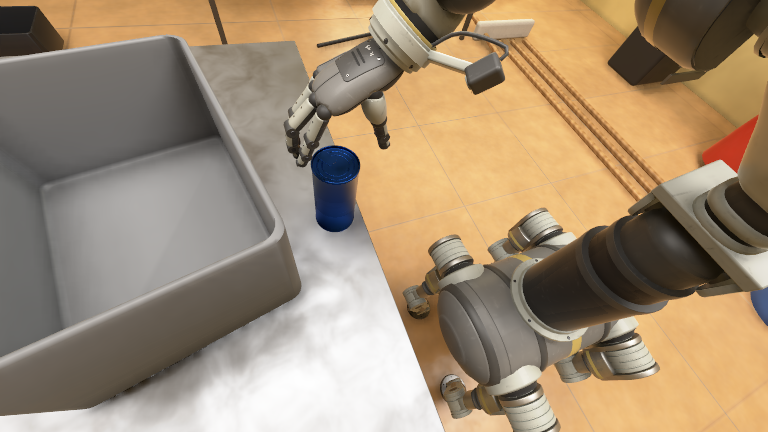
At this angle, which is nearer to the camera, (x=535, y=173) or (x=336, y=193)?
(x=336, y=193)

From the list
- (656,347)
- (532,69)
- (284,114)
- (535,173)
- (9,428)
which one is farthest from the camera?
(532,69)

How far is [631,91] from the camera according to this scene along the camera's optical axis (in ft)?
7.79

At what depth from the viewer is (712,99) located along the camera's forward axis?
242.6 centimetres

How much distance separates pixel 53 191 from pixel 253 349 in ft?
1.22

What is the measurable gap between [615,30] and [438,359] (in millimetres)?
3644

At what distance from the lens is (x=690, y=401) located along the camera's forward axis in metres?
1.21

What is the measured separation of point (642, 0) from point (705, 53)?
0.07 m

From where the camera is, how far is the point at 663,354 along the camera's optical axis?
1290mm

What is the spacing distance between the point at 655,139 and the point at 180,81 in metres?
2.81

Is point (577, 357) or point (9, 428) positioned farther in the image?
point (577, 357)

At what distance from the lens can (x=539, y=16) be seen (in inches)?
110.94

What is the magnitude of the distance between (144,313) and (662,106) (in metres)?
3.32

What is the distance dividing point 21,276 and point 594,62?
3409 mm

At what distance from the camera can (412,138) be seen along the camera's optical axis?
172.8cm

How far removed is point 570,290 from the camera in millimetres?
549

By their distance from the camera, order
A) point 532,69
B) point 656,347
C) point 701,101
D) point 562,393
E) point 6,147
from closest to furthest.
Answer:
point 6,147
point 562,393
point 656,347
point 532,69
point 701,101

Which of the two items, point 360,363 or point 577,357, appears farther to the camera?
point 577,357

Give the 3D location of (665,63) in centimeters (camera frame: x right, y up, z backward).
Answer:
(217.3, 117.7, -227.0)

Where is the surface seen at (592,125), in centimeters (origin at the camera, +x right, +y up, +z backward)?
(142.2, 61.7, -200.5)

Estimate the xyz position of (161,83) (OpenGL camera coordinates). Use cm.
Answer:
(-30.3, 18.1, -40.1)

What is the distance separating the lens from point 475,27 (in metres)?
2.33

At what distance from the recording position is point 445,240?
80.5 centimetres
